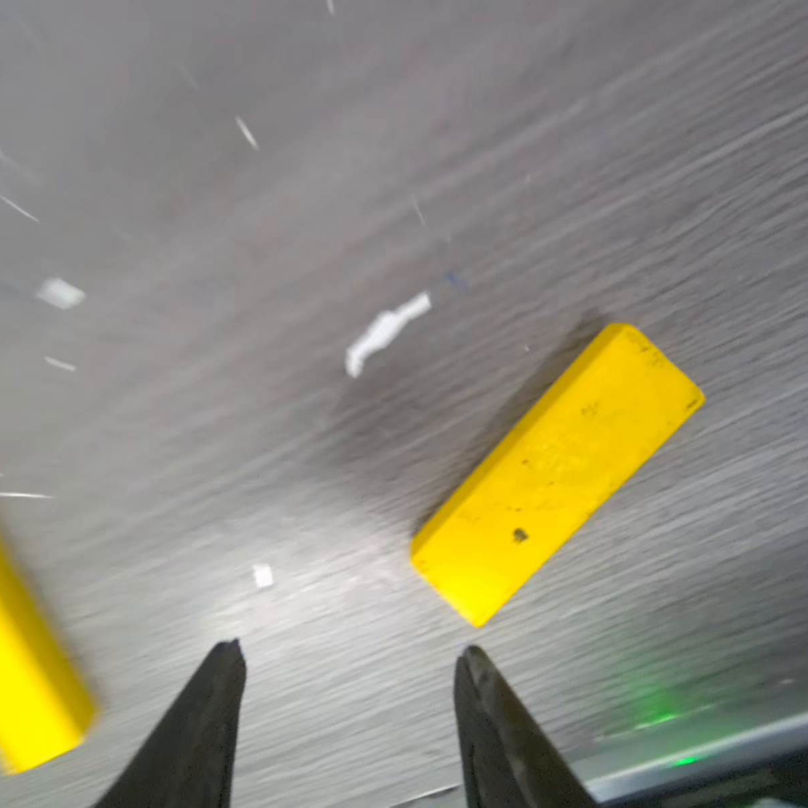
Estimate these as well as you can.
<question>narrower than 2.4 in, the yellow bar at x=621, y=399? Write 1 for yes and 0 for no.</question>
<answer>1</answer>
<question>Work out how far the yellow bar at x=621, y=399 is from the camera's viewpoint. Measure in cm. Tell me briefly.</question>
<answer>The distance between the lens and the yellow bar at x=621, y=399 is 11.7 cm.</answer>
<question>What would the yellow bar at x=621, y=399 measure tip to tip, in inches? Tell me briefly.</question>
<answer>Judging from the image, the yellow bar at x=621, y=399 is about 3.3 in long.</answer>
